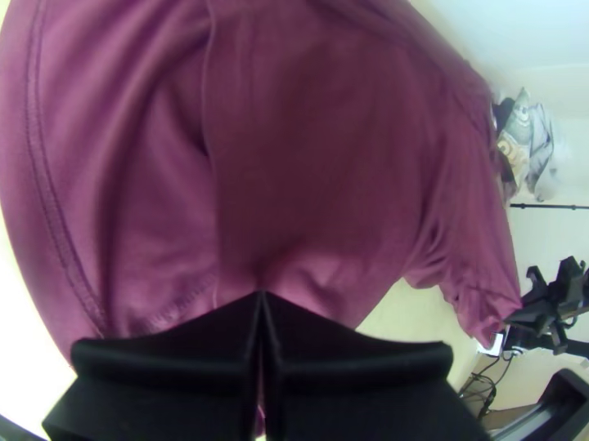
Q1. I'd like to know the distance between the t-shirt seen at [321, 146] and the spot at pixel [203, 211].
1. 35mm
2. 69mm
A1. 2

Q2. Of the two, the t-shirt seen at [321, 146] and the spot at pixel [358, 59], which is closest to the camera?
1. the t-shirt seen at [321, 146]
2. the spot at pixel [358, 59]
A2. 1

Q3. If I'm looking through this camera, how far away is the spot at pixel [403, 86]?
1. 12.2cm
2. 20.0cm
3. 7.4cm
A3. 2

